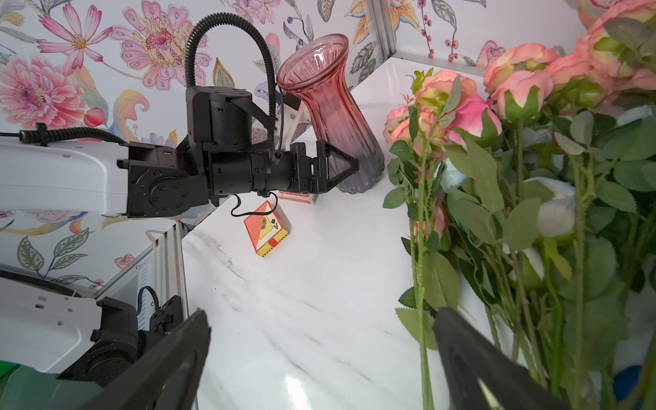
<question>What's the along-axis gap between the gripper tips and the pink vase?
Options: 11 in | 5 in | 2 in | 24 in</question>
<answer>11 in</answer>
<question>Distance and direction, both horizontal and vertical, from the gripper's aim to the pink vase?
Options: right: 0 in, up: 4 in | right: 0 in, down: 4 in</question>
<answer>right: 0 in, up: 4 in</answer>
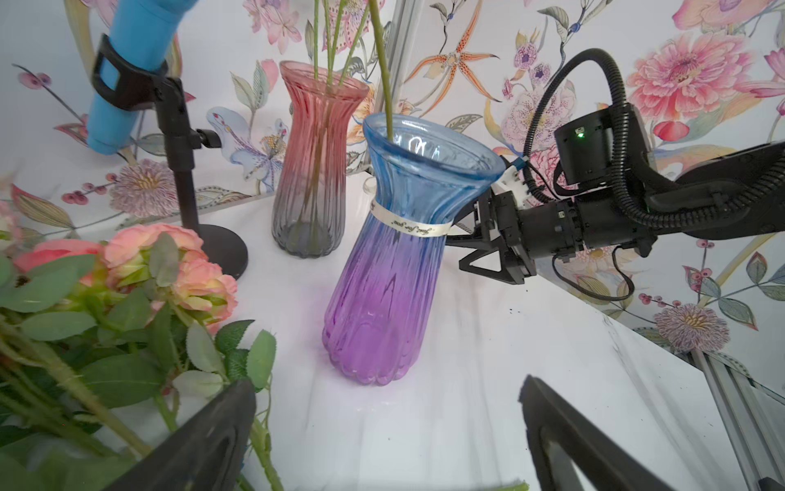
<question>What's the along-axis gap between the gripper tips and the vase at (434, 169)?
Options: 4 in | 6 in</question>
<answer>4 in</answer>
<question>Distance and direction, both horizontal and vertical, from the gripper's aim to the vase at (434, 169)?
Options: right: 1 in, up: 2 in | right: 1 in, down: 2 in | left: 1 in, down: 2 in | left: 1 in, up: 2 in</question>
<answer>right: 1 in, up: 2 in</answer>
